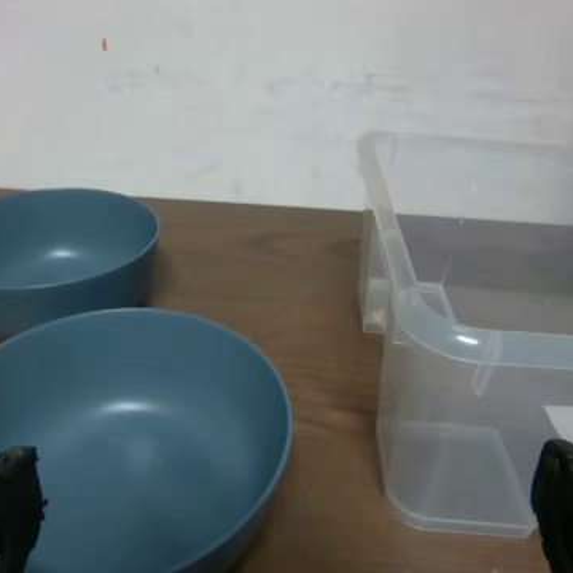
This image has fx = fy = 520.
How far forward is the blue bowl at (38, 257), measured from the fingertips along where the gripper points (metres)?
roughly 0.354 metres
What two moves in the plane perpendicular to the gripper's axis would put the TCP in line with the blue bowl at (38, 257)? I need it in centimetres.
left: 21.4 centimetres, down: 10.6 centimetres
